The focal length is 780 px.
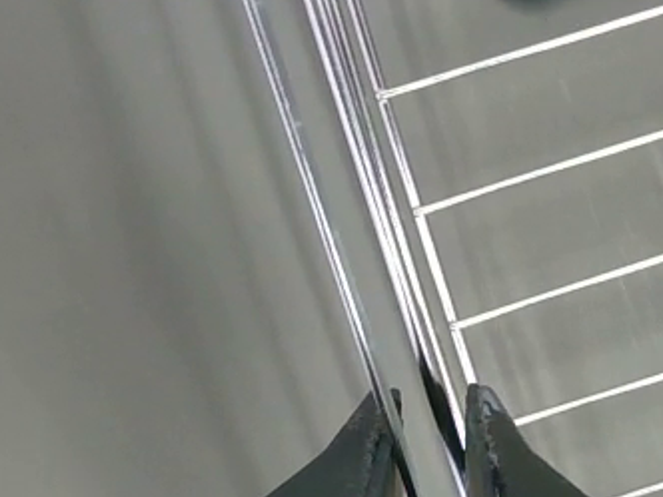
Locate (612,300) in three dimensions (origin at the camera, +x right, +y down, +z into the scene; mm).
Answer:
(82, 15, 220)

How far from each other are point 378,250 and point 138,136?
0.072 metres

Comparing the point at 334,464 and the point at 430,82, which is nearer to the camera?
the point at 334,464

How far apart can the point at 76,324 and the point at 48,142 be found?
0.051 m

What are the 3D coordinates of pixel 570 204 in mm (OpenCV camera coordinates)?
(68, -13, 218)

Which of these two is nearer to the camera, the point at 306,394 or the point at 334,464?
the point at 334,464

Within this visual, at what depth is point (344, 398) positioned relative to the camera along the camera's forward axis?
0.228 meters

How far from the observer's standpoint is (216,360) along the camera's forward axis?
22.9cm

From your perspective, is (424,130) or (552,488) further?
(424,130)

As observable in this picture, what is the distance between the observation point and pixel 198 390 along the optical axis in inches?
9.08

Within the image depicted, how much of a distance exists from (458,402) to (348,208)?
0.213 ft

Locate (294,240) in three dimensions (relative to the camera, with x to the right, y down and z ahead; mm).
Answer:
(-10, -2, 224)

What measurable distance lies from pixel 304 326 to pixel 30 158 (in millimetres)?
87

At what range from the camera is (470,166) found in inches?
8.60

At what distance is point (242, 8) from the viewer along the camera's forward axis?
0.217 meters

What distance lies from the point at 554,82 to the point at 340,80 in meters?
0.059

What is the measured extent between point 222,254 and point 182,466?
0.065 meters

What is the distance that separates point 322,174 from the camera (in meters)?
0.220

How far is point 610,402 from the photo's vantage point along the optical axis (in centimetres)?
22.4

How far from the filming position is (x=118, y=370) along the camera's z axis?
0.759ft

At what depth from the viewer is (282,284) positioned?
0.740 ft
